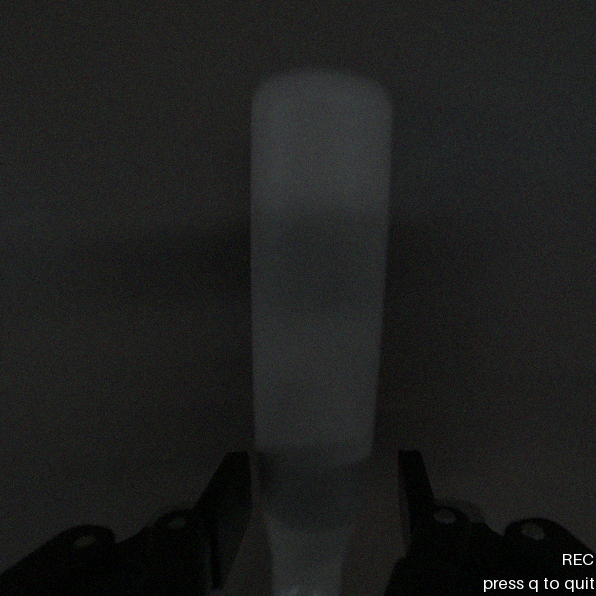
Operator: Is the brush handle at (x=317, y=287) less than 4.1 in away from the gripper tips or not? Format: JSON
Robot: {"value": true}
